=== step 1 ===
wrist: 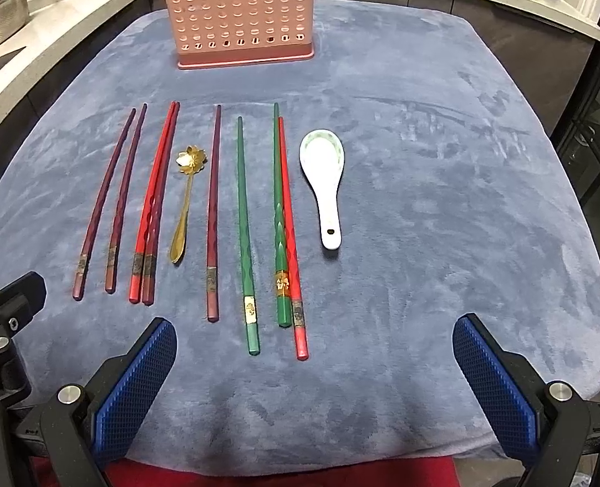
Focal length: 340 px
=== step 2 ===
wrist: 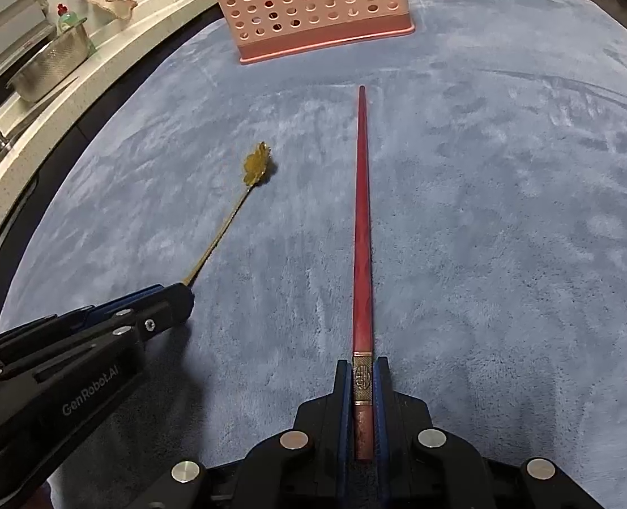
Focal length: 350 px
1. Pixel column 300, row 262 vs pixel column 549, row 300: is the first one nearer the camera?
No
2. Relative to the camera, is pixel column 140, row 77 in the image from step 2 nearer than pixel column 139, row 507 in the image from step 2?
No
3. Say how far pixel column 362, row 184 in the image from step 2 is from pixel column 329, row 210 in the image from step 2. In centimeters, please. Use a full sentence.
The 3D distance between pixel column 362, row 184 in the image from step 2 and pixel column 329, row 210 in the image from step 2 comes to 2.2 centimeters.
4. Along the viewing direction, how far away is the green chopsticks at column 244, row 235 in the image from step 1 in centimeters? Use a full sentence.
The distance between the lens and the green chopsticks at column 244, row 235 in the image from step 1 is 26.0 centimeters.
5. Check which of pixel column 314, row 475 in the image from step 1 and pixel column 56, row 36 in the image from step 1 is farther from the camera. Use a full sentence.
Out of pixel column 314, row 475 in the image from step 1 and pixel column 56, row 36 in the image from step 1, the one further from the camera is pixel column 56, row 36 in the image from step 1.
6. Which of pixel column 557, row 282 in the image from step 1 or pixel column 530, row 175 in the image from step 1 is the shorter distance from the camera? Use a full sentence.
Of pixel column 557, row 282 in the image from step 1 and pixel column 530, row 175 in the image from step 1, nearest the camera position is pixel column 557, row 282 in the image from step 1.
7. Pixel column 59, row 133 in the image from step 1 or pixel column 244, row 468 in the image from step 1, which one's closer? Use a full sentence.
In the comparison between pixel column 244, row 468 in the image from step 1 and pixel column 59, row 133 in the image from step 1, the closer to the camera is pixel column 244, row 468 in the image from step 1.
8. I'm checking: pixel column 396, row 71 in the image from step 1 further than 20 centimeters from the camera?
Yes
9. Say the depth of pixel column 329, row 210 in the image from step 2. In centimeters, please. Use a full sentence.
Looking through the camera, pixel column 329, row 210 in the image from step 2 is about 18.0 centimeters away.
